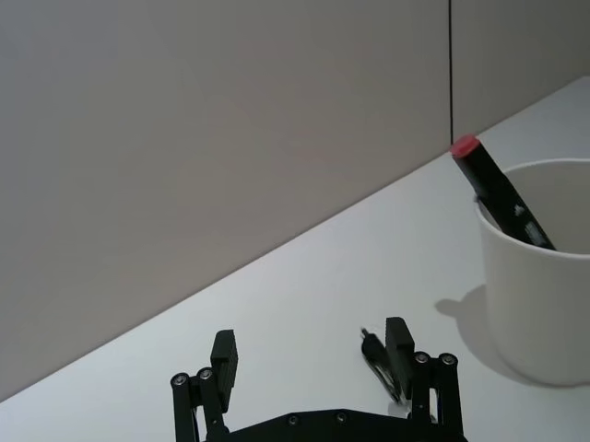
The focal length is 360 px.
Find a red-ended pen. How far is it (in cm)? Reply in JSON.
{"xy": [496, 192], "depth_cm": 19.6}
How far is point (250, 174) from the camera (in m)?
0.345
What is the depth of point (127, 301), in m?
0.330
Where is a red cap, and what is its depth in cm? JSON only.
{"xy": [464, 146], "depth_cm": 18.8}
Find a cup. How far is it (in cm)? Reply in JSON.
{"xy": [537, 287], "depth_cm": 18.3}
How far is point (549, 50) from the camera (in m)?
0.521
